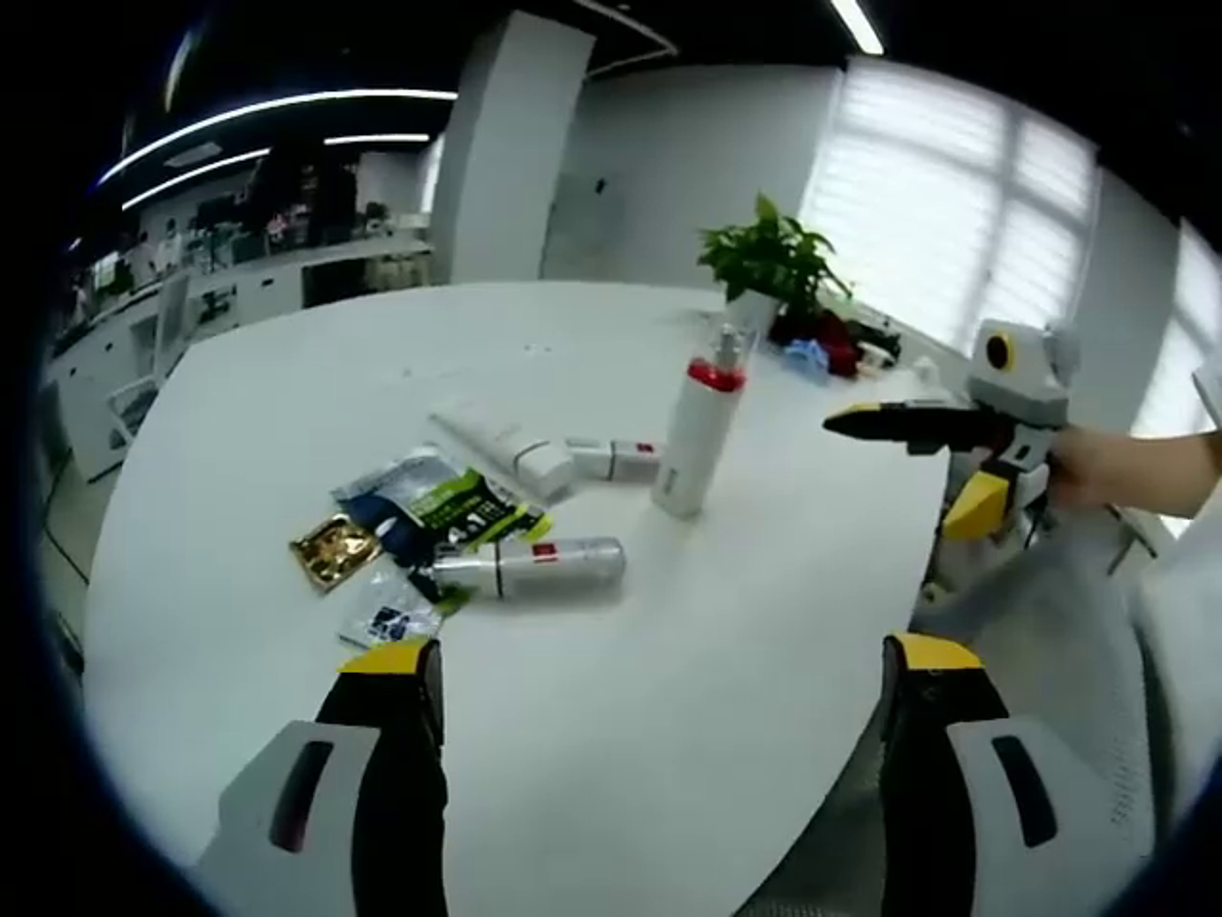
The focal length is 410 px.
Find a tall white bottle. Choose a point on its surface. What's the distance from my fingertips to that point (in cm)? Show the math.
Where the fingertips would meet: pixel (641, 626), depth ≈ 12.4 cm
Tall white bottle: pixel (711, 392), depth ≈ 28.0 cm
Forward = object depth − fingertip depth = 28.0 − 12.4 = 15.6 cm
Right of the fingertips ≈ 4.6 cm
Down from the fingertips ≈ -10.5 cm
Straight-line distance = √(forward² + right² + down²) = √(15.6² + 4.6² + (-10.5)²) = 19.4 cm
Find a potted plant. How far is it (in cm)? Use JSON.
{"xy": [770, 262], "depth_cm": 82.6}
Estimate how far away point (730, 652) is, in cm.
24.0
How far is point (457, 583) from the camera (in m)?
0.220
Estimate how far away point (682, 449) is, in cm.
31.0
